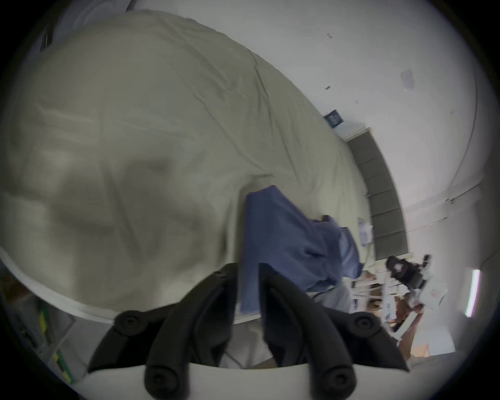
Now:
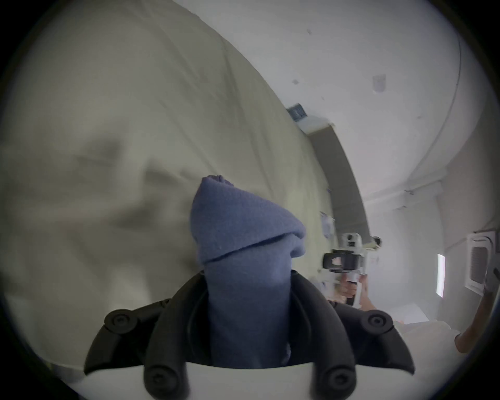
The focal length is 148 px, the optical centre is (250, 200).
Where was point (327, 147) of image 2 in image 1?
[365, 152]
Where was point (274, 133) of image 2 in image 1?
[299, 124]
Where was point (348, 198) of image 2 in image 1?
[387, 204]
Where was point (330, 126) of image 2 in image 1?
[367, 130]
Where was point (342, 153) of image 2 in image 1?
[380, 157]
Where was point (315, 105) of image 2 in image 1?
[349, 107]
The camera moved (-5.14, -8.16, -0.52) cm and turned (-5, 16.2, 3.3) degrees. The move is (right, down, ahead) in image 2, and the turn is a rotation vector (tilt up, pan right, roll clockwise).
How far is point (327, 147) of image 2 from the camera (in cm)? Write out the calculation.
Match in image 1: (365, 152)
Lens distortion: too large to triangulate
Depth by eye ≈ 128.6 cm
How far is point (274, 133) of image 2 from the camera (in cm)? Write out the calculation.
Match in image 1: (299, 124)
Lens distortion: too large to triangulate
Depth by eye ≈ 44.3 cm
